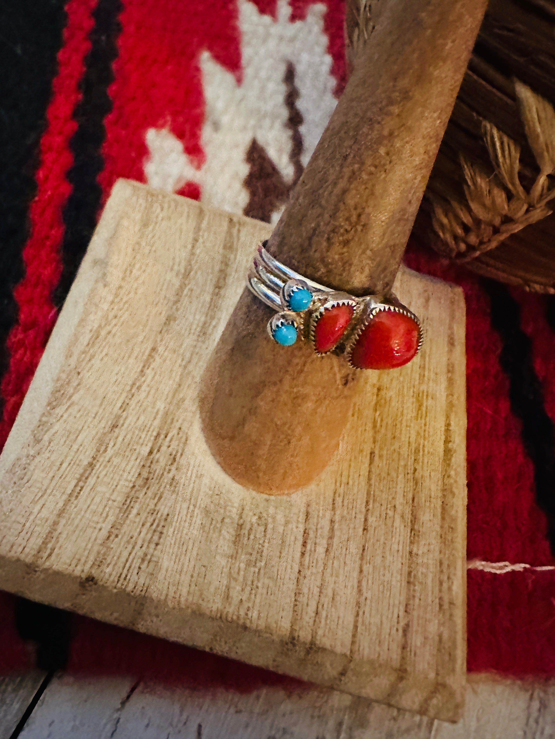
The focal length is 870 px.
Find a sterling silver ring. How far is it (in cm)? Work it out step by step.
Pixel: (334, 317)
Endpoints: (247, 280), (417, 352)
Size in pixels = √((417 − 247)² + (352 − 280)²) = 185 px
True size ≈ 2.2 cm
Depth = focal length × true size / size in pixels = 870 × 2.2 / 185 = 10.3 cm
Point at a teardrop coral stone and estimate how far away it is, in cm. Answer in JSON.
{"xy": [386, 341], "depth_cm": 10.5}
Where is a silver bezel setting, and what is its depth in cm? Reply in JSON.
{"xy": [368, 319], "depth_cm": 10.4}
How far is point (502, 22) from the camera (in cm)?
10.1
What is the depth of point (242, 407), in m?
0.114
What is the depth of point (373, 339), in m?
0.105
